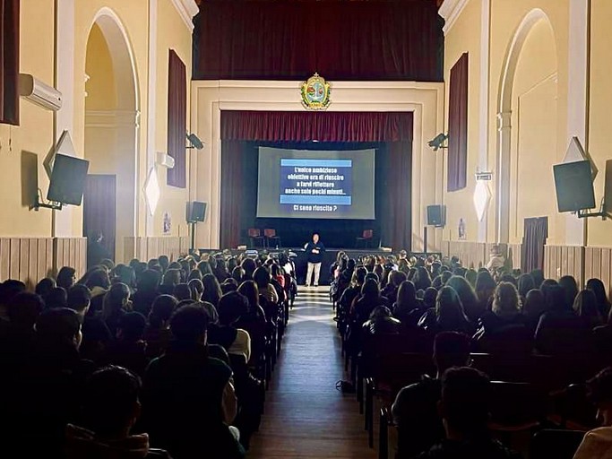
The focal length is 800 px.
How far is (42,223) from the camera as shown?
9.94 meters

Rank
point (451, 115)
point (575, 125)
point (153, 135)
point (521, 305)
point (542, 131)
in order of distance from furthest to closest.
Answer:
point (451, 115)
point (153, 135)
point (542, 131)
point (575, 125)
point (521, 305)

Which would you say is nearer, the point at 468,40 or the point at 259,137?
the point at 468,40

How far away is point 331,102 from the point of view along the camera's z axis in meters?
20.1

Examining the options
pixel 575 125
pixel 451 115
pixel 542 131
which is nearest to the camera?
pixel 575 125

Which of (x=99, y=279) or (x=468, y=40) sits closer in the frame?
(x=99, y=279)

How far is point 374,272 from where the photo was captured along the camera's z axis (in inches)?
427

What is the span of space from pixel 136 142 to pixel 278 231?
9.95 metres

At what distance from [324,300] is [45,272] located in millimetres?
8015

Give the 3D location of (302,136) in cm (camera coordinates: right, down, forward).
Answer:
(-9, -239, 2055)

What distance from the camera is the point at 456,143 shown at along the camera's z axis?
1804cm

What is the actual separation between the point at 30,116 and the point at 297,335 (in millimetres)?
4718

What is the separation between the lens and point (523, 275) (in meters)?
8.62

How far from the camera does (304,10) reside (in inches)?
780

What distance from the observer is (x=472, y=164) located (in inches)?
661

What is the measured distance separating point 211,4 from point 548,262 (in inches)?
465

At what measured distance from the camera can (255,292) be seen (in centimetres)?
720

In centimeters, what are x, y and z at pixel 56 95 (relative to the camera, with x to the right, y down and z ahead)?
(-305, -163, 969)

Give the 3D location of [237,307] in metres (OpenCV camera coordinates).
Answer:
(-0.55, 0.61, 6.30)

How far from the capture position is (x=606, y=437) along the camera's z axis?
2.43m

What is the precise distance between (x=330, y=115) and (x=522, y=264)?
27.1 ft

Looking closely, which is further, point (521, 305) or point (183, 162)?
point (183, 162)

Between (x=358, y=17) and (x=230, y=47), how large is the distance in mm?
3289
